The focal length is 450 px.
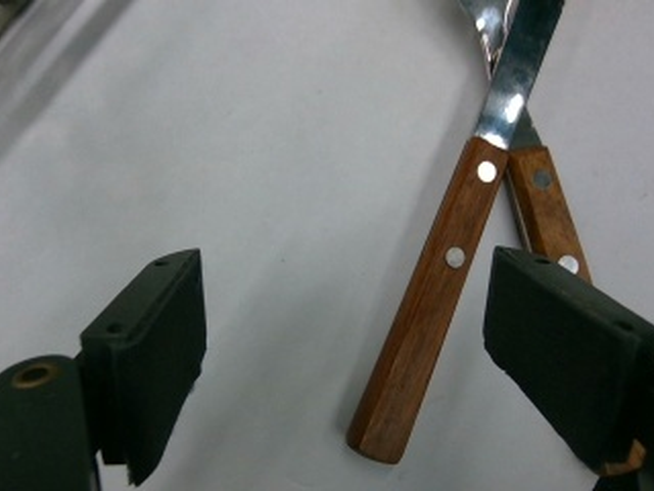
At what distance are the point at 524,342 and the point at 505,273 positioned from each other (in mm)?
14

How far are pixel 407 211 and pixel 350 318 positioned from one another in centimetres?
3.8

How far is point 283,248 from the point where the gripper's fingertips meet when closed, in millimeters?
32

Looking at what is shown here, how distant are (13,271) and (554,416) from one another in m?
0.149

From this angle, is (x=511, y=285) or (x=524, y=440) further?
(x=524, y=440)

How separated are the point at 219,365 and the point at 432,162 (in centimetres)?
9.3

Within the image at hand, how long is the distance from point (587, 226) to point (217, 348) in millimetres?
124

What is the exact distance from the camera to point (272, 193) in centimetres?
14.1

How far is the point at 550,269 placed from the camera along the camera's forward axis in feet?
0.281

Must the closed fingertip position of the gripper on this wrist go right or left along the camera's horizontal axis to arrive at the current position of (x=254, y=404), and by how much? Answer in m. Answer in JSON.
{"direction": "left", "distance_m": 0.027}

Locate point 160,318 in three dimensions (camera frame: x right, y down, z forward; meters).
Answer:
(-0.027, 0.012, 0.072)

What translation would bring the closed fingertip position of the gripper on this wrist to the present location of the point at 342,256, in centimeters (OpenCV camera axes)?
(-0.1, -0.4, 2.6)

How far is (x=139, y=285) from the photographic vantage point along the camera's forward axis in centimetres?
7.8

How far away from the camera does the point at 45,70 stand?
0.140m

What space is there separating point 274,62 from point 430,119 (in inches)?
2.14

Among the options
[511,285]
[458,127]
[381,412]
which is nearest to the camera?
[511,285]

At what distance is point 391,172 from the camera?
0.144 metres

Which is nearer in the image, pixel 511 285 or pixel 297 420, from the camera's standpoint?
pixel 511 285

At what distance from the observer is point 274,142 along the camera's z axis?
5.61 inches

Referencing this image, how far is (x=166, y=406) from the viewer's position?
0.074m

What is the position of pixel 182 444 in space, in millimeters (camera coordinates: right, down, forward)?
(-43, 59, 130)

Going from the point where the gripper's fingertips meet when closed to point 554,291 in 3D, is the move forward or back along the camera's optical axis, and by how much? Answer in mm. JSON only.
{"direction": "back", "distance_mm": 36}

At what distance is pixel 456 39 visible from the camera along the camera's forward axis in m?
0.151

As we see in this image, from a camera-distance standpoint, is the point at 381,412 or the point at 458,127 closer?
the point at 381,412

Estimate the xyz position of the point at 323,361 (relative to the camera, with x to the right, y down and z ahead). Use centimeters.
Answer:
(-0.1, 3.5, 13.6)

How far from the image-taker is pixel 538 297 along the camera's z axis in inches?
3.21

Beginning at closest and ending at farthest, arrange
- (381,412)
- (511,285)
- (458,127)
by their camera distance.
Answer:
(511,285) → (381,412) → (458,127)
